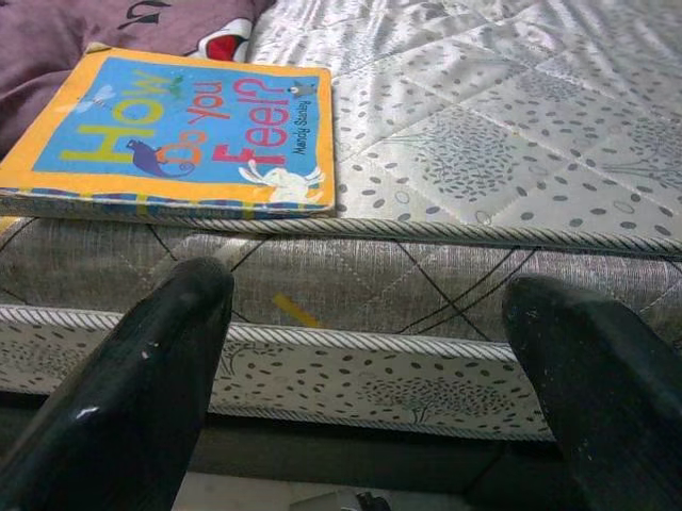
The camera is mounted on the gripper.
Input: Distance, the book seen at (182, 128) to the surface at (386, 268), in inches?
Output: Approximately 6.4in.
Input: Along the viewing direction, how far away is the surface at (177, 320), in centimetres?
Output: Approximately 7.0cm.
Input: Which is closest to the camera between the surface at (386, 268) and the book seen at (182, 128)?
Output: The surface at (386, 268).
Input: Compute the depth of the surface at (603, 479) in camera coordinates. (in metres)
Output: Approximately 0.066m.
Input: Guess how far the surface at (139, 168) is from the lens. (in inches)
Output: Approximately 9.9in.
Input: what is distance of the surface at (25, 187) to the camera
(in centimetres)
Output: Approximately 23.0cm.
